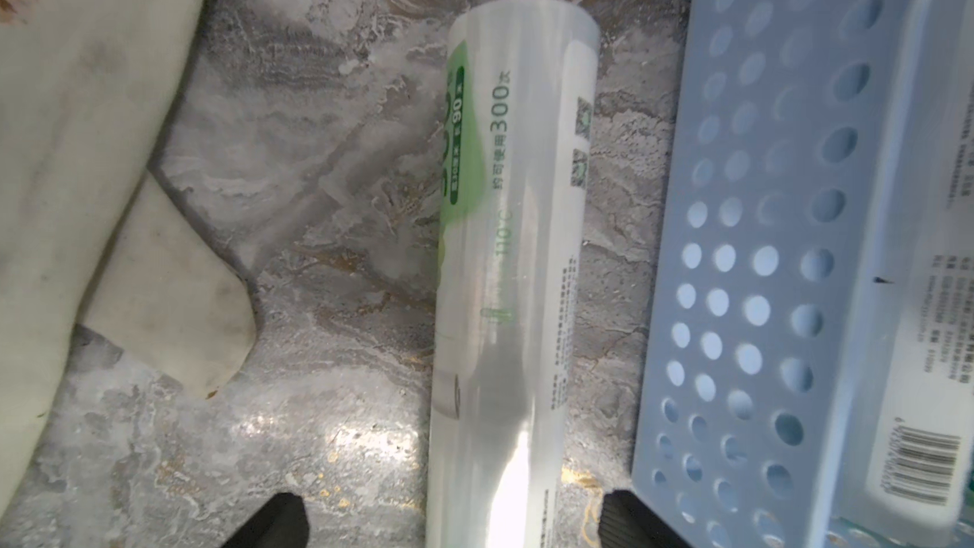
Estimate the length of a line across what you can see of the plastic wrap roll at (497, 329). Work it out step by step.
Physical size ≈ 4.3 cm
Opposite edges: (435, 326), (572, 333)
Size in pixels = sqrt((572 - 435)^2 + (333 - 326)^2) = 137 px
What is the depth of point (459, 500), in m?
0.124
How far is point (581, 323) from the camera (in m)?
0.167
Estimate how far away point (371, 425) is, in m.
0.155
